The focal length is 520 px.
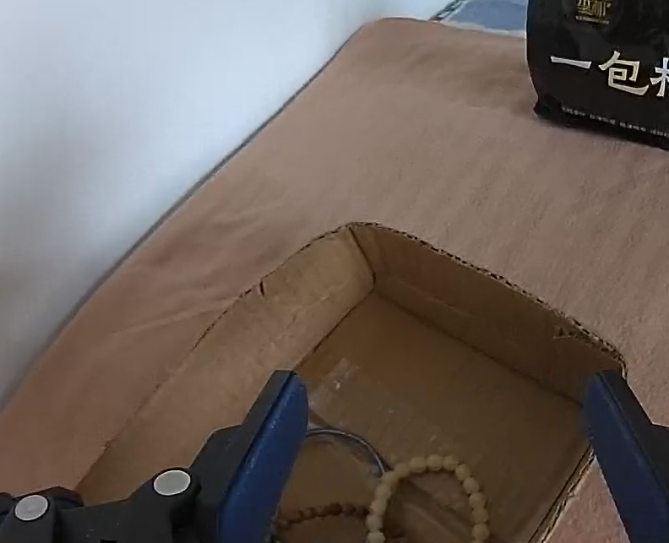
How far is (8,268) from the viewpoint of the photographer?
365 millimetres

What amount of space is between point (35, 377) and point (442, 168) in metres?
0.365

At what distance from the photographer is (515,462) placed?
21.8cm

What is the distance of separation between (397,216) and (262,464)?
27.4cm

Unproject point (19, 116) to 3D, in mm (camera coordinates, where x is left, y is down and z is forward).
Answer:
(246, -109, 331)

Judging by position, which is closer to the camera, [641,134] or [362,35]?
[641,134]

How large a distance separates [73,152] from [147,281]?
12.0cm

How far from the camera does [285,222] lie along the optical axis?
38.3 centimetres

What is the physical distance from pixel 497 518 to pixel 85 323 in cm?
33.4

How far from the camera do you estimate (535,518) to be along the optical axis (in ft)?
0.651

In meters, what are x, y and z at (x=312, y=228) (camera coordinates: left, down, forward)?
(0.016, -0.030, 0.369)

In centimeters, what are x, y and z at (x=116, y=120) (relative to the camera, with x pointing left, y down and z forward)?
(18.5, -11.9, 39.1)

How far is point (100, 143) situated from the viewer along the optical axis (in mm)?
389

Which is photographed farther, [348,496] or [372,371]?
[372,371]

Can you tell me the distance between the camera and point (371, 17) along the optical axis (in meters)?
0.535

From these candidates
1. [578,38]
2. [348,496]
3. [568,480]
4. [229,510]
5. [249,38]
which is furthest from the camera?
[249,38]

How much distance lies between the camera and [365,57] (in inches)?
19.57

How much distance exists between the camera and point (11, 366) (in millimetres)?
388

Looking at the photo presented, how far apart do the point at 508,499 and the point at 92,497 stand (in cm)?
20.3

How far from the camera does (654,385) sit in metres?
0.219

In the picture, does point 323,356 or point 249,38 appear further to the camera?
point 249,38

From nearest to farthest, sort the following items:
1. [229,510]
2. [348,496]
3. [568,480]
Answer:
[229,510]
[568,480]
[348,496]

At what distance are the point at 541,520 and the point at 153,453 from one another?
0.621ft
